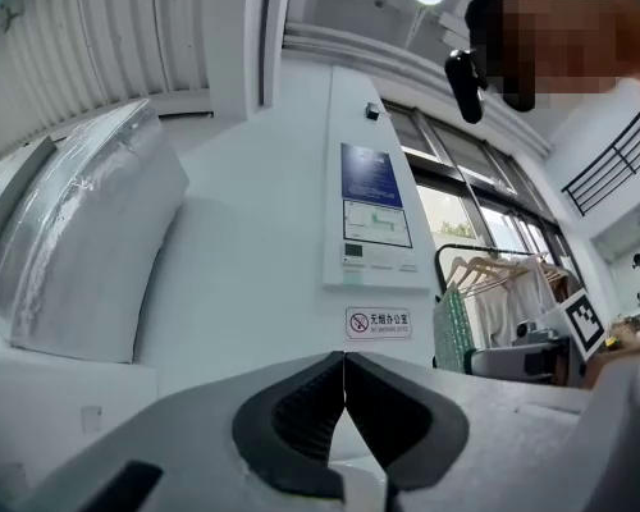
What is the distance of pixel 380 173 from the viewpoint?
0.95m

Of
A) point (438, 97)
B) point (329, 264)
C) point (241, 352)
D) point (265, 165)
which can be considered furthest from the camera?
point (438, 97)

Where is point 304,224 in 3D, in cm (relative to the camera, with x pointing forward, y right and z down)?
(76.8, -6.5, -12.5)

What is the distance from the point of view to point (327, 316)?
61.8cm

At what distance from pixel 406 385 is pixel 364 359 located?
31 mm

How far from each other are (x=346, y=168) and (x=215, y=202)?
633 millimetres

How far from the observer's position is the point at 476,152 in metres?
2.79

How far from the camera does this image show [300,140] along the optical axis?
41.06 inches

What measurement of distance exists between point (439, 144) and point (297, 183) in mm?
2280

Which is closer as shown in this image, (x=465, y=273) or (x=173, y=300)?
(x=173, y=300)

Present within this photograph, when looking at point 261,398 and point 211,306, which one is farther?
point 211,306

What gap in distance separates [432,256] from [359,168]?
1.893 ft

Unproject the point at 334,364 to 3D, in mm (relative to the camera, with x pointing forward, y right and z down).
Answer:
(95, 7, 58)

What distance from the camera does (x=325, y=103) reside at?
54.07 inches

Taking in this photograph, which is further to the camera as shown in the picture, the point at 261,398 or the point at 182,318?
the point at 182,318

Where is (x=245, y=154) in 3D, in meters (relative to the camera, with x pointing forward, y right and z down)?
(0.924, -0.397, -0.526)

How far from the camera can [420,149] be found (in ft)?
7.06

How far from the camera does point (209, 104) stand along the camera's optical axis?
1024mm

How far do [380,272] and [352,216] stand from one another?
25.9 centimetres

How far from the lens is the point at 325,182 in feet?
2.92

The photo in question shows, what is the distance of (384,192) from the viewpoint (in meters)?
0.89

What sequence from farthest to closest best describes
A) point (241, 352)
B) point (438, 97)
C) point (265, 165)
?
point (438, 97)
point (265, 165)
point (241, 352)

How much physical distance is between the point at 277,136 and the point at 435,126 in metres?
3.46
